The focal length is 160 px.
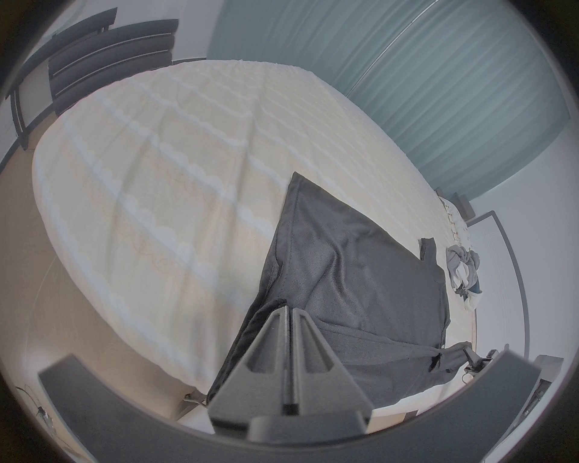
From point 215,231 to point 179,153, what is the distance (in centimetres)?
11.5

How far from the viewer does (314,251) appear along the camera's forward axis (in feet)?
0.59

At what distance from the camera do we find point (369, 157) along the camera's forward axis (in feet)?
1.44

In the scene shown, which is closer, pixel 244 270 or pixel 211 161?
pixel 244 270

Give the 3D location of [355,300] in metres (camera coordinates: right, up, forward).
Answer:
(0.087, -0.089, 0.184)

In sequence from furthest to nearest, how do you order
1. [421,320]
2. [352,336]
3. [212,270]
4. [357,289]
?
[421,320] → [357,289] → [352,336] → [212,270]

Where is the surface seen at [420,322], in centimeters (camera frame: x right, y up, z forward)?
(27.5, -18.8, 23.6)

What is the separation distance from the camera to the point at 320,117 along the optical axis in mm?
395

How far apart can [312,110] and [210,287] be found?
0.52 m

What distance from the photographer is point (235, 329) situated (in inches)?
4.80

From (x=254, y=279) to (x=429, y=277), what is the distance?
18.72 inches

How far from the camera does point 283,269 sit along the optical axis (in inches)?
6.22

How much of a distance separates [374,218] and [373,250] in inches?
3.54

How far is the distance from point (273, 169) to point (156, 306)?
0.21 metres

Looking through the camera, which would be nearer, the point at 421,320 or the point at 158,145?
the point at 158,145

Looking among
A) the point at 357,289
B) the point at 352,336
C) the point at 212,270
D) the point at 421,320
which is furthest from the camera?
the point at 421,320

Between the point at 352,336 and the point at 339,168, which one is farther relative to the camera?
the point at 339,168

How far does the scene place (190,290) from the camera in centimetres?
11.7

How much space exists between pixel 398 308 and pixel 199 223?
324mm

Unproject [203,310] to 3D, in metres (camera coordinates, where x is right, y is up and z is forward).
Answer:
(-0.073, -0.067, 0.115)

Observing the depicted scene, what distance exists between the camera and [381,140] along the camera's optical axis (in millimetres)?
682

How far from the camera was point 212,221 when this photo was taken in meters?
0.15

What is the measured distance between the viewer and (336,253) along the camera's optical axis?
0.20 m
